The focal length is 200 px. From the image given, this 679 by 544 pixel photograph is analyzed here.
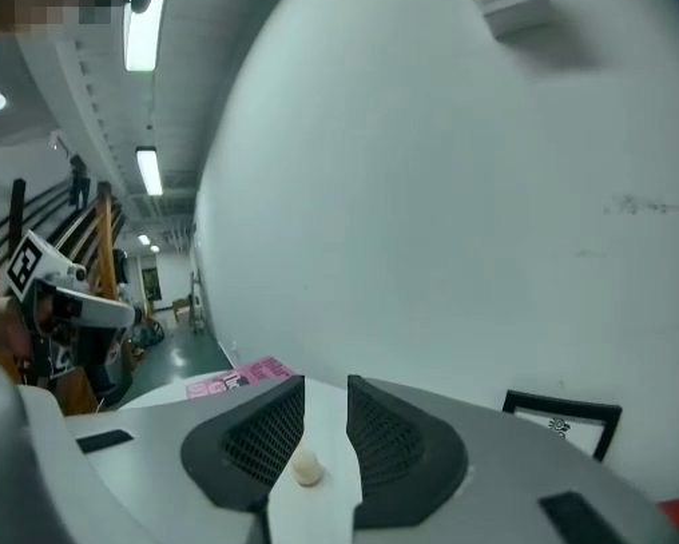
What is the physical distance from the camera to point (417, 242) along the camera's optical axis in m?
0.28

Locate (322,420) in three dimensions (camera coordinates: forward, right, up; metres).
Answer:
(0.322, -0.027, -0.276)

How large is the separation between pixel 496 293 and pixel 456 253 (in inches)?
2.77

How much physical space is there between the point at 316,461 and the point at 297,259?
447 mm

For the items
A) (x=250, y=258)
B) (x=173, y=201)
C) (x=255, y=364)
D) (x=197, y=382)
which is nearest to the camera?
(x=197, y=382)

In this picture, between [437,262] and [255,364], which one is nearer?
[437,262]

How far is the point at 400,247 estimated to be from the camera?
30.7 centimetres

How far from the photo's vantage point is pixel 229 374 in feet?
1.42

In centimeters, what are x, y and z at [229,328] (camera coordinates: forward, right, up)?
(145.9, -89.1, -45.5)

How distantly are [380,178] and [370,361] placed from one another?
0.34 meters

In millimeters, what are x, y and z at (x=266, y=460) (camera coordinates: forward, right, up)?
(67, -31, -86)

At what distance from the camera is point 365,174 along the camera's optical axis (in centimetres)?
33.5

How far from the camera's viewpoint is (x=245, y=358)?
1.20 meters

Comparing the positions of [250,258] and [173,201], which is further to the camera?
[173,201]

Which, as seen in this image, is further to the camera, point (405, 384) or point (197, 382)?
point (197, 382)

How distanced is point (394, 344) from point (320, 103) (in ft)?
1.74

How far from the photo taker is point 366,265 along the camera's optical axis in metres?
0.36

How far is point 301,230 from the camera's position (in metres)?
0.50

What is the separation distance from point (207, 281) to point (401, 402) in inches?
101.00

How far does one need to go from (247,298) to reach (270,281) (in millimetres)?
328

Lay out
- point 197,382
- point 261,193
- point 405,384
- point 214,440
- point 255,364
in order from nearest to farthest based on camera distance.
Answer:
1. point 214,440
2. point 405,384
3. point 197,382
4. point 255,364
5. point 261,193

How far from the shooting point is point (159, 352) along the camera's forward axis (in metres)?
2.23

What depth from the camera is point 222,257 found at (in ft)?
4.22
